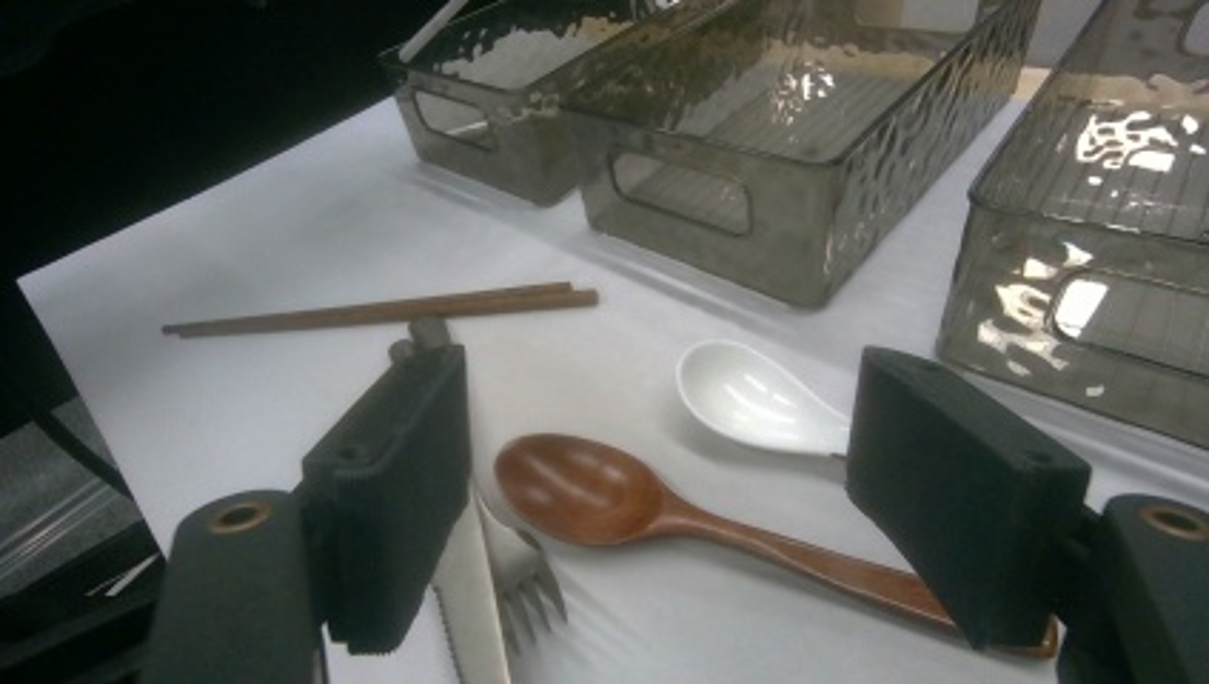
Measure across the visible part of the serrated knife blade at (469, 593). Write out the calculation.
Physical span ≈ 1.9 cm
Endpoints: (437, 600), (493, 589)
Apparent span = √((493 − 437)² + (600 − 589)²) = 57 px
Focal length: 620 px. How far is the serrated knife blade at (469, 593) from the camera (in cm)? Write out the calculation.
Depth = focal length × physical span / apparent span = 620 × 1.9 / 57 = 20.7 cm
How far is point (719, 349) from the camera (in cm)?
25.6
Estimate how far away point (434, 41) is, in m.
0.446
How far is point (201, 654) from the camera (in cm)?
4.8
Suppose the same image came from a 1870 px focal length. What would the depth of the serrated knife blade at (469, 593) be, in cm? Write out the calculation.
Depth = focal length × physical span / apparent span = 1870 × 1.9 / 57 = 62.3 cm
